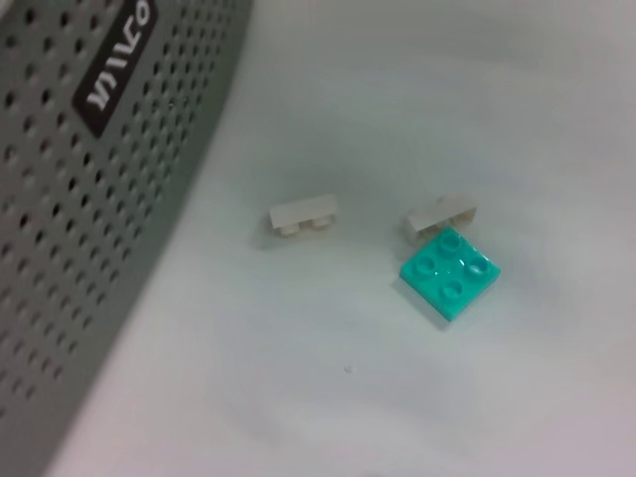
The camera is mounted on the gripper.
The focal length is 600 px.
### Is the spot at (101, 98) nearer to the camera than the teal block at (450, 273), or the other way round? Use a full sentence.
When the teal block at (450, 273) and the spot at (101, 98) are compared by distance to the camera, the closer is the spot at (101, 98).

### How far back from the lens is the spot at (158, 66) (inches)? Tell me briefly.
The camera depth at the spot at (158, 66) is 9.3in.

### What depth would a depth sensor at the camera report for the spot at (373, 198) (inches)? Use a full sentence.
The distance from the camera to the spot at (373, 198) is 11.7in.

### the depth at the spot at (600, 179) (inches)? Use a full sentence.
As far as I can tell, the spot at (600, 179) is 11.6in from the camera.

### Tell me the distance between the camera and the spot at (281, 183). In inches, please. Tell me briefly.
From the lens, the spot at (281, 183) is about 11.9in away.

